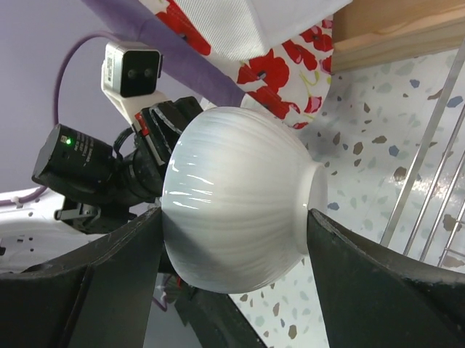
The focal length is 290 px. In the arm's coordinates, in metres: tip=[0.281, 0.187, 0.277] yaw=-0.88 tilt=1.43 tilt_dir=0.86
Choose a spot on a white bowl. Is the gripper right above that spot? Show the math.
White bowl: at (244, 183)
Spot straight below the gripper: (424, 268)
Error right in the image ≈ 0.022 m (as if seen from straight overhead; perspective puts the point's pixel left of the landing spot)
Error up in the image ≈ 0.005 m
Image right, in the arm's axes = (cos(yaw), sin(yaw)) = (cos(-0.88), sin(-0.88)) = (0.637, -0.771)
Image up, in the arm's axes = (-sin(yaw), cos(yaw)) = (0.771, 0.637)
Move = error right × image right + error up × image up = 0.022 × (0.637, -0.771) + 0.005 × (0.771, 0.637) = (0.018, -0.014) m
New position = tip + move = (0.281, 0.187) + (0.018, -0.014) = (0.299, 0.173) m
Distance to move = √(0.018² + (-0.014)²) = 0.023 m
Lined up (within 0.02 m)? 0.023 ≥ 0.02, so no
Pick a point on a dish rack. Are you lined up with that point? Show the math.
Dish rack: at (443, 188)
Spot straight below the gripper: (424, 268)
Error right in the image ≈ 0.041 m
Error up in the image ≈ 0.080 m
Image right, in the arm's axes = (cos(yaw), sin(yaw)) = (cos(-0.88), sin(-0.88)) = (0.637, -0.771)
Image up, in the arm's axes = (-sin(yaw), cos(yaw)) = (0.771, 0.637)
Move = error right × image right + error up × image up = 0.041 × (0.637, -0.771) + 0.080 × (0.771, 0.637) = (0.088, 0.019) m
New position = tip + move = (0.281, 0.187) + (0.088, 0.019) = (0.369, 0.206) m
Distance to move = √(0.088² + 0.019²) = 0.090 m
Lined up (within 0.02 m)? 0.090 ≥ 0.02, so no
